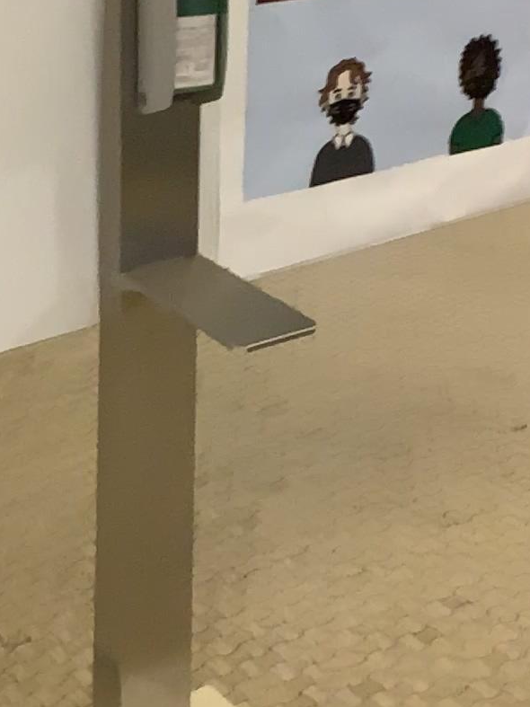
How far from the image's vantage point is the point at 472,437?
333 centimetres

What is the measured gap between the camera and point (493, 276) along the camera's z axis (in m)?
4.25

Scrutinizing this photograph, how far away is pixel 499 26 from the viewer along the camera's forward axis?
2350 mm

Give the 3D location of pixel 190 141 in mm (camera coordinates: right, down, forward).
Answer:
(-102, -290, 1942)

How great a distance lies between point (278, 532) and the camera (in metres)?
2.92

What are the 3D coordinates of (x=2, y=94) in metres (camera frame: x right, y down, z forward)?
(-0.33, -0.32, 1.73)

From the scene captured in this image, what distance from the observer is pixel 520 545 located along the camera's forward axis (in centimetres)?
290

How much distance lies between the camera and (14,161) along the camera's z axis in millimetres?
1782

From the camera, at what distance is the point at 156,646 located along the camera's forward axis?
7.05ft

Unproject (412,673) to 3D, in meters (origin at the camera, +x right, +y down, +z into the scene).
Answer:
(0.25, 0.54, 2.51)

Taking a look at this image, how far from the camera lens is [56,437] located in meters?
3.25

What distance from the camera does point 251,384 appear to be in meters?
3.52
